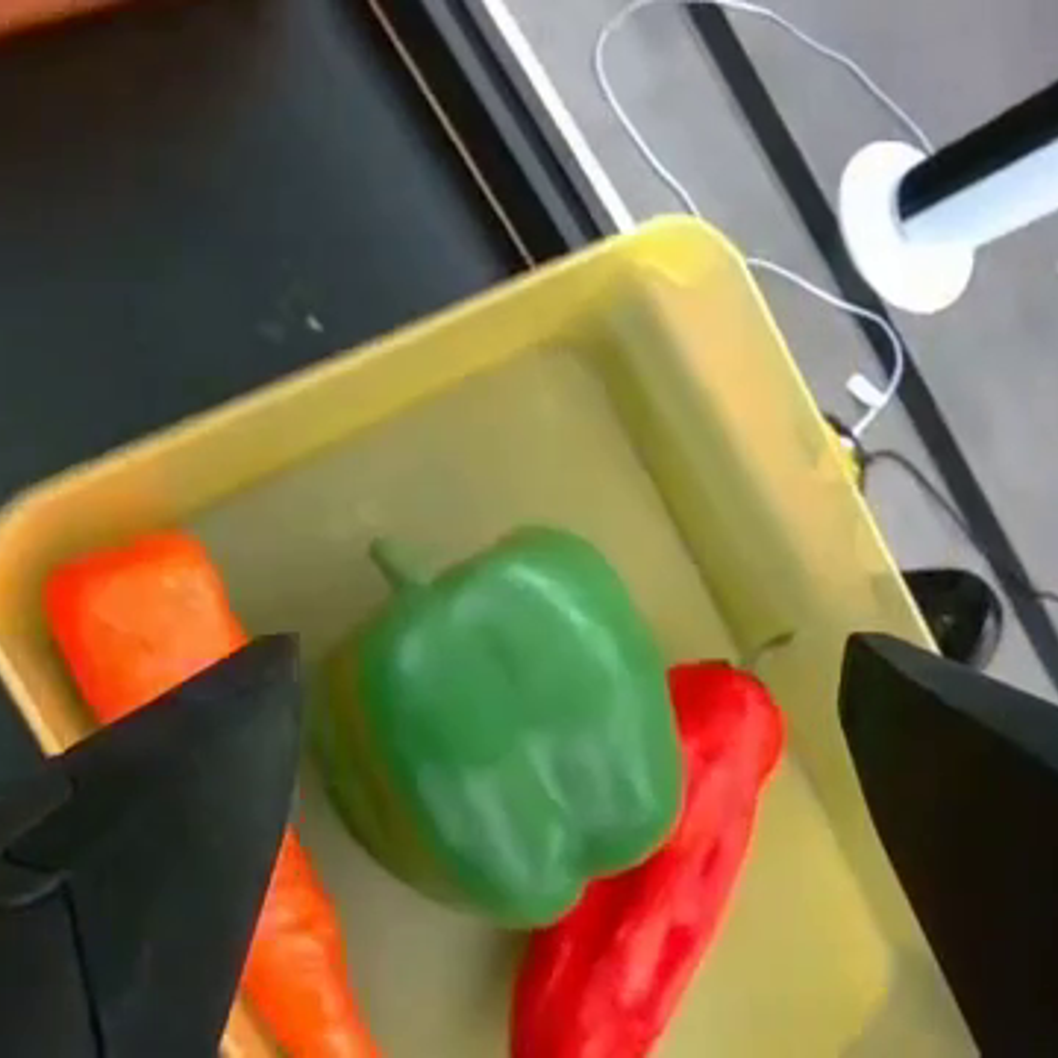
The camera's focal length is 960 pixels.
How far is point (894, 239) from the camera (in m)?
1.551
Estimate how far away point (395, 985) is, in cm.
23.6
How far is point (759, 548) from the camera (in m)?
0.273
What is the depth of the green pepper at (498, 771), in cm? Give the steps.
Actual size ≈ 7.6 cm
Edge pixels: (478, 556), (513, 927)
Size in pixels = sqrt((513 - 478)^2 + (927 - 556)^2) = 373 px
Depth = focal length * actual size / size in pixels = 960 * 7.6 / 373 = 19.6 cm
